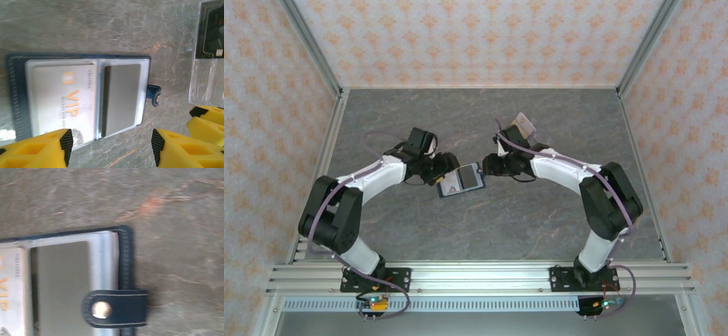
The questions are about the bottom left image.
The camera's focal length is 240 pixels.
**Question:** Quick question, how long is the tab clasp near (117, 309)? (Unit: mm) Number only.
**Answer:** 38

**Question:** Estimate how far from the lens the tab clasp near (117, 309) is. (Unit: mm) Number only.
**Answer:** 133

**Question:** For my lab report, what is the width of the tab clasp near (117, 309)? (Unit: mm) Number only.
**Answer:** 21

